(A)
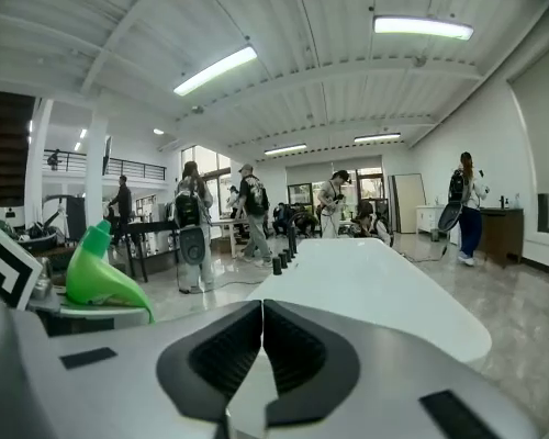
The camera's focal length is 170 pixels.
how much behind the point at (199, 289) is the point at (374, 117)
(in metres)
1.30
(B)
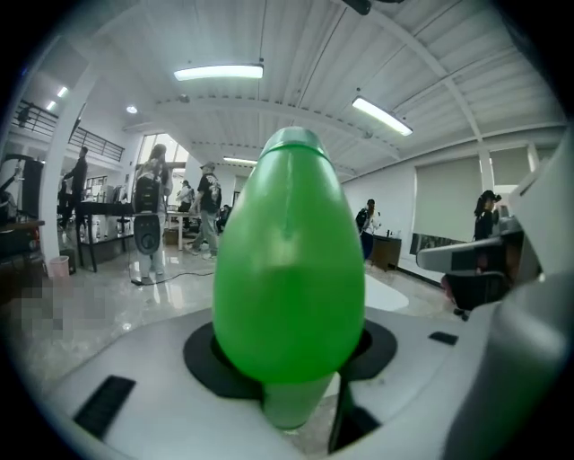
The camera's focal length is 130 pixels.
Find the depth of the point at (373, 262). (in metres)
3.09
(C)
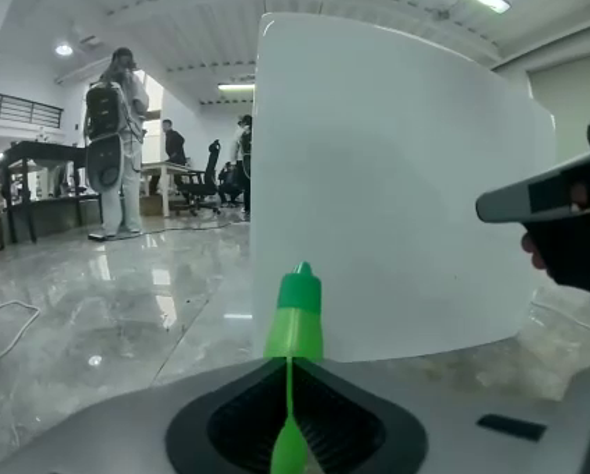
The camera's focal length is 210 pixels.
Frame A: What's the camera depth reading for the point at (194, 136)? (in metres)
3.31
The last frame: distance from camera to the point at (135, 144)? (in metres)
1.39
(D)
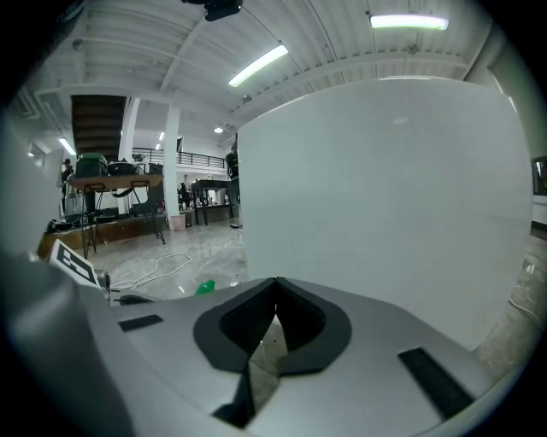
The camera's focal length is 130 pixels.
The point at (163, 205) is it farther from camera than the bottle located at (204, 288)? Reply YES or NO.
YES
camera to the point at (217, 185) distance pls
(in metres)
2.44
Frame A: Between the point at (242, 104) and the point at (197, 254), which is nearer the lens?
point at (197, 254)
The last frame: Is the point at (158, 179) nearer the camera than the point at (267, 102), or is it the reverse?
point at (158, 179)
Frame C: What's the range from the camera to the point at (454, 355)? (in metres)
0.33
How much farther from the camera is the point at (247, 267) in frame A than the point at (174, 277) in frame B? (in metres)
1.29
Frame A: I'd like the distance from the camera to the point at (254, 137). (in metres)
4.13
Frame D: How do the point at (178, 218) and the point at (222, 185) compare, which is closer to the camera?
point at (178, 218)
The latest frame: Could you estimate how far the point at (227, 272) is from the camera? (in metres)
0.65
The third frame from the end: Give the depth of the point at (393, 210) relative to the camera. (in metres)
3.02
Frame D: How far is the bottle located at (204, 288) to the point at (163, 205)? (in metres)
2.97
